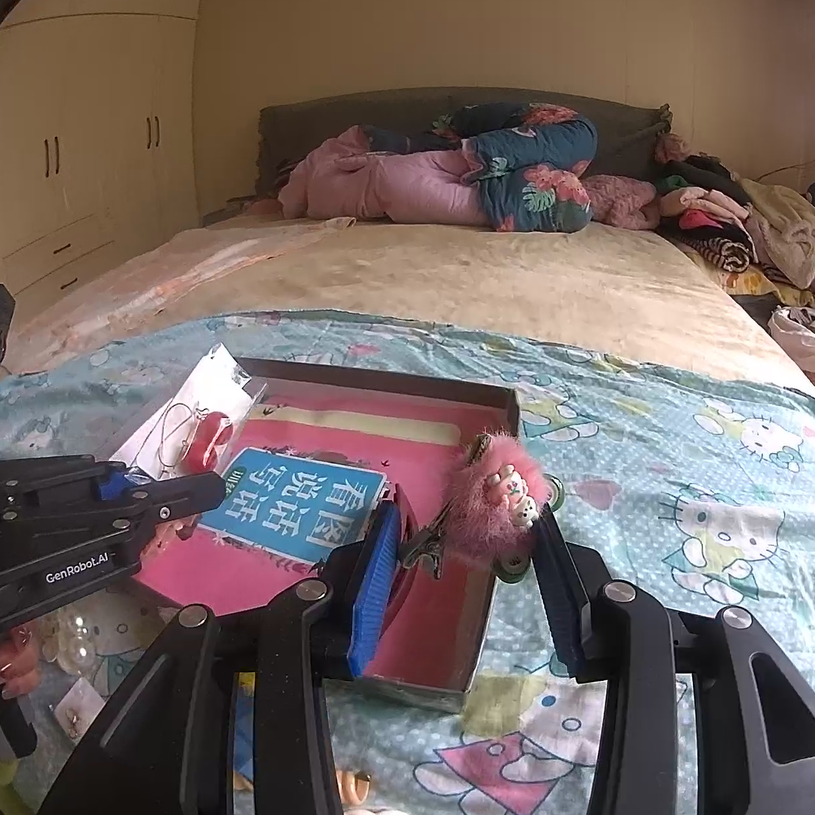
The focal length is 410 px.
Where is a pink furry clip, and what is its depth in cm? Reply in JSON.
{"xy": [495, 496], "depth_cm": 10.6}
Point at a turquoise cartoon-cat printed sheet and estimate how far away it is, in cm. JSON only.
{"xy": [712, 493], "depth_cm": 26.3}
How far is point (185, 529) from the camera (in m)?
0.218
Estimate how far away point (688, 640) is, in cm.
6.2
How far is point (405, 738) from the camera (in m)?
0.135
